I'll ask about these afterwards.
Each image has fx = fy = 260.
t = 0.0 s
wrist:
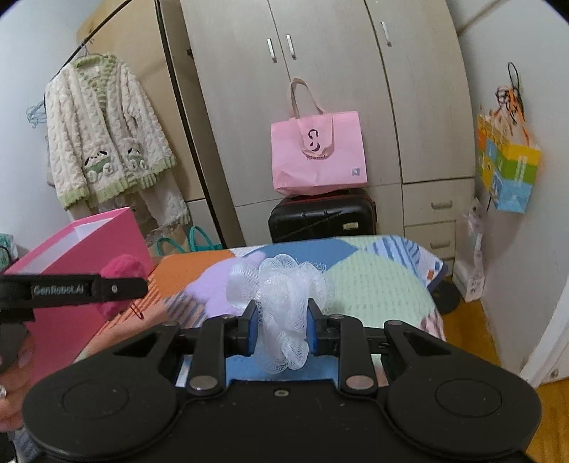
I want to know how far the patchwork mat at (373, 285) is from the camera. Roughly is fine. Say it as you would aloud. ten inches
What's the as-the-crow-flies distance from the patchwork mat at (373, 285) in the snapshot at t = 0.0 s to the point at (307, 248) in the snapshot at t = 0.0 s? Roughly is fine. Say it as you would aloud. five inches
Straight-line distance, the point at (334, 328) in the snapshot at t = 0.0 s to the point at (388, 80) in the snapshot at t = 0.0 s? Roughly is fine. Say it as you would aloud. thirty-eight inches
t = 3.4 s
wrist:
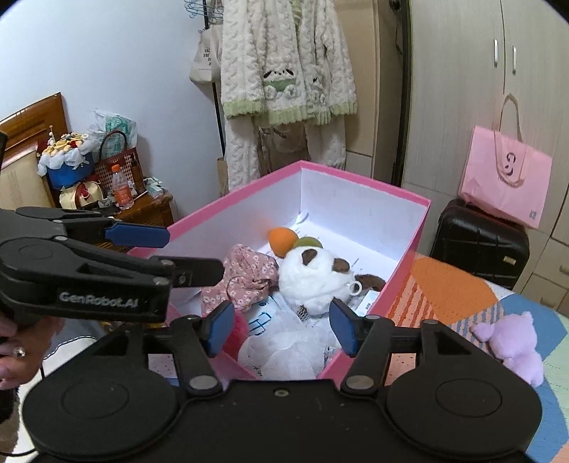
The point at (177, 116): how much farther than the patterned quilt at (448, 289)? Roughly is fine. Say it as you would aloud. thirty-three inches
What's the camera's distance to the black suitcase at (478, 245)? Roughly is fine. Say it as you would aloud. twenty-seven inches
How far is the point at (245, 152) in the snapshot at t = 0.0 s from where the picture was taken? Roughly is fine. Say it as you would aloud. thirty-nine inches
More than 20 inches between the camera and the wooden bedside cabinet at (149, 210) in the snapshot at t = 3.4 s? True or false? true
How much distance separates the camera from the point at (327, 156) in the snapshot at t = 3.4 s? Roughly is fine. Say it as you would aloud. forty-five inches
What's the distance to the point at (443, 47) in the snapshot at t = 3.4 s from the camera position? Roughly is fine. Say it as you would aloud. twenty-three inches
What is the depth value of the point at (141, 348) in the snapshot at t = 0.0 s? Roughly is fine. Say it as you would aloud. three inches
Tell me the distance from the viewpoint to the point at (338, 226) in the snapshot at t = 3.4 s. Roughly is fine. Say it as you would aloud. sixteen inches
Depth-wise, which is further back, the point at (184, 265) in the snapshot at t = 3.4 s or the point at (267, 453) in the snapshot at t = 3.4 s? the point at (184, 265) in the snapshot at t = 3.4 s
